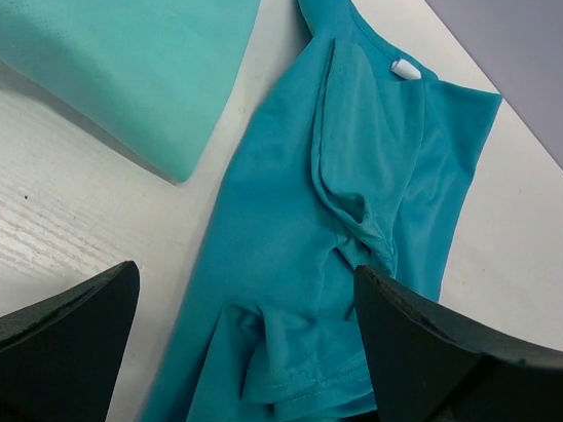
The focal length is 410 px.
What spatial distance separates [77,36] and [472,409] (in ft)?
0.61

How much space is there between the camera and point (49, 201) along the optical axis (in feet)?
0.65

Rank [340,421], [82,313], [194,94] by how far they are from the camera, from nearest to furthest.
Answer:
[82,313], [194,94], [340,421]

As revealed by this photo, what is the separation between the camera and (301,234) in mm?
274

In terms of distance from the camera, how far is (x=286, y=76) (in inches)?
10.79

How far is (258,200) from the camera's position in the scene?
10.38 inches

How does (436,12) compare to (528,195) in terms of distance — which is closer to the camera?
(436,12)

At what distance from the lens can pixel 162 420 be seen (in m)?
0.21

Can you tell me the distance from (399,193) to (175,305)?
0.649 ft

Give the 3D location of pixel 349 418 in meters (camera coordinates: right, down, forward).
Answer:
(0.045, 0.135, 0.260)

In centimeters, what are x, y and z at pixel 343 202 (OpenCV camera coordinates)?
(4.2, -0.5, 27.8)

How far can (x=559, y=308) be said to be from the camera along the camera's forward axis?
49.8 centimetres

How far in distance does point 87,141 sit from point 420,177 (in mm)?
266

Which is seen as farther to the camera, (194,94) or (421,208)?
(421,208)

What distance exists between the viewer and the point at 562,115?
0.49 meters

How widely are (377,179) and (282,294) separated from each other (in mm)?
117

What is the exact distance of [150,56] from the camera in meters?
0.20

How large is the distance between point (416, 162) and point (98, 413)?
308 millimetres

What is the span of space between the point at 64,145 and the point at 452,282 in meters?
0.34

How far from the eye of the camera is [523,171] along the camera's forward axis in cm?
49.2

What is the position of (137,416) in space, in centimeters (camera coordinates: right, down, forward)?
(-7.7, 11.0, 20.7)

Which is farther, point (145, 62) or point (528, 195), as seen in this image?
point (528, 195)

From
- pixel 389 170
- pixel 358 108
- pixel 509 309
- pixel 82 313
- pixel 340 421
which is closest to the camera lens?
pixel 82 313
